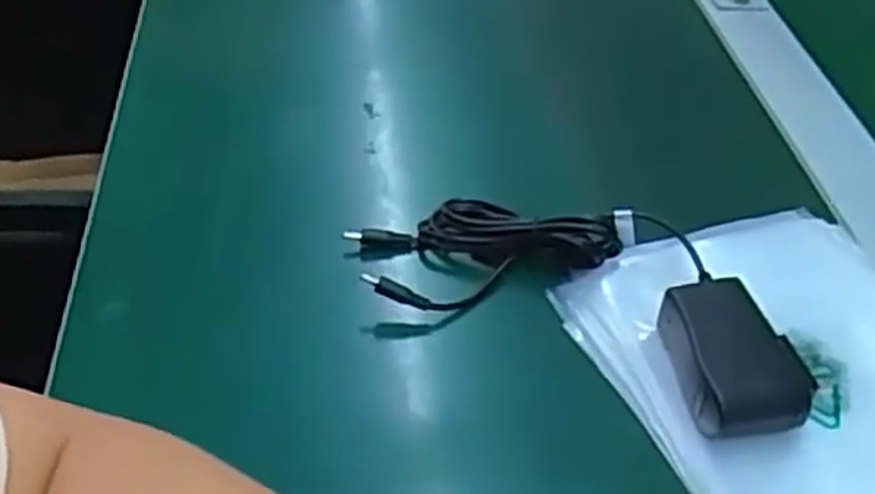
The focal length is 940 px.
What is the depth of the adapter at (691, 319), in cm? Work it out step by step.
Opposite edges: (345, 232), (794, 428)
Physical size ≈ 23.8 cm
Size in pixels = √((794 − 345)² + (428 − 232)²) = 490 px
Distance from the camera = focal length × physical size ÷ size in pixels = 940 × 23.8 ÷ 490 = 45.7 cm
